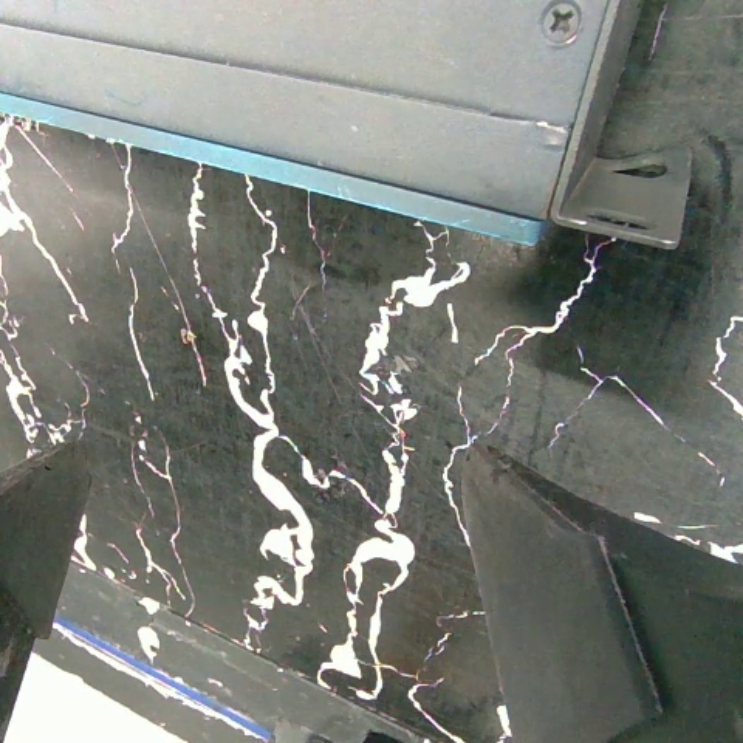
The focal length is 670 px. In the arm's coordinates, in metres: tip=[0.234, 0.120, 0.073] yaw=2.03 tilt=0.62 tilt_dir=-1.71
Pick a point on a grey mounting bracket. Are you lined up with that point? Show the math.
Grey mounting bracket: pixel (619, 197)
Spot straight below the gripper: (381, 345)
Gap right in the picture ≈ 0.056 m
Gap up in the picture ≈ 0.057 m
Picture right, in the arm's axes = (cos(yaw), sin(yaw)) = (cos(2.03), sin(2.03)) = (-0.443, 0.896)
Picture up, in the arm's axes = (-sin(yaw), cos(yaw)) = (-0.896, -0.443)
Move = gap right × picture right + gap up × picture up = 0.056 × (-0.443, 0.896) + 0.057 × (-0.896, -0.443) = (-0.076, 0.025) m
Target = tip + move = (0.234, 0.120) + (-0.076, 0.025) = (0.158, 0.145) m
Distance to move = √((-0.076)² + 0.025²) = 0.080 m
Lined up (within 0.02 m)? 0.080 ≥ 0.02, so no
